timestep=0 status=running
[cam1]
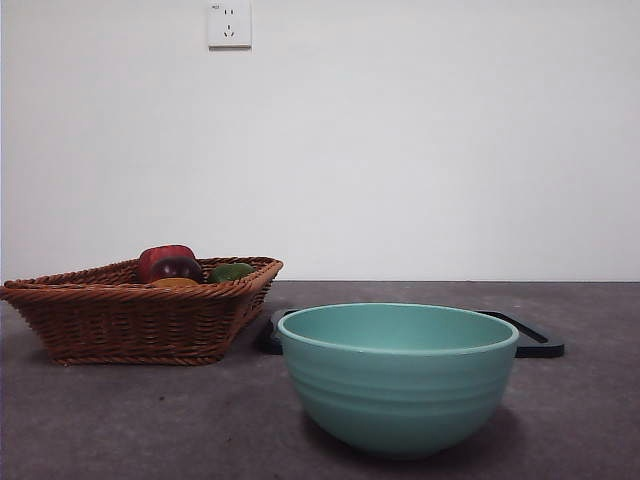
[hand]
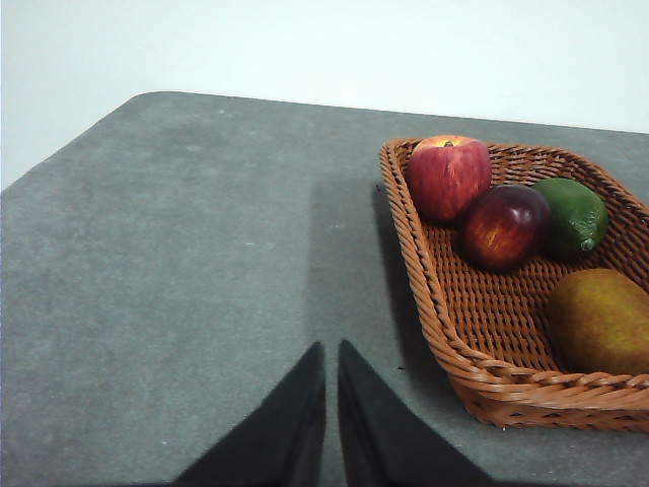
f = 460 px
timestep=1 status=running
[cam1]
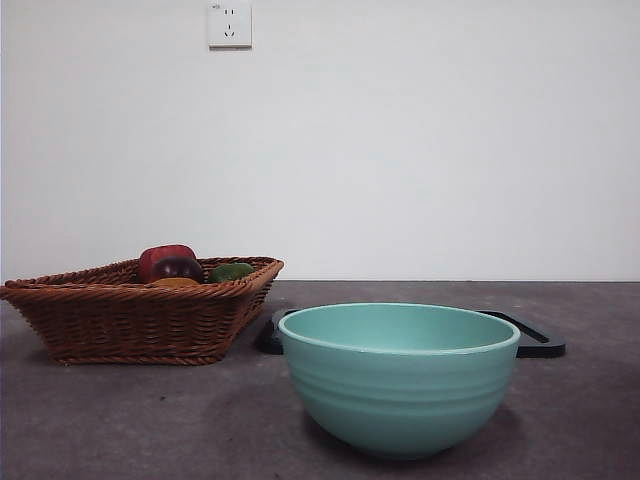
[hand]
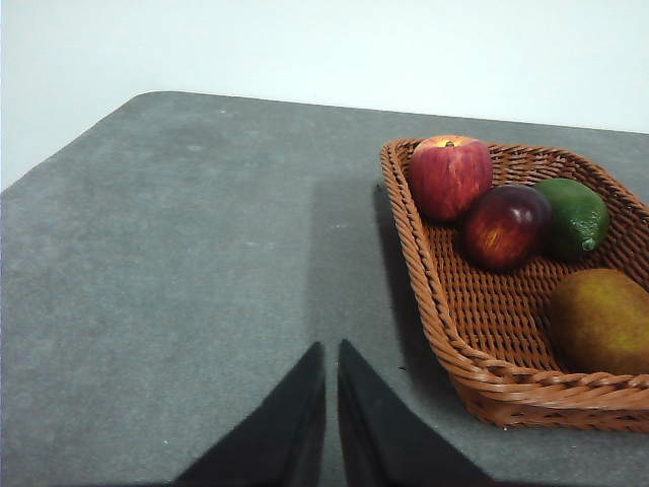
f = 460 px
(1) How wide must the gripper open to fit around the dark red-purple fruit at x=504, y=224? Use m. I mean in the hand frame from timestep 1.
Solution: That'd be about 0.07 m.
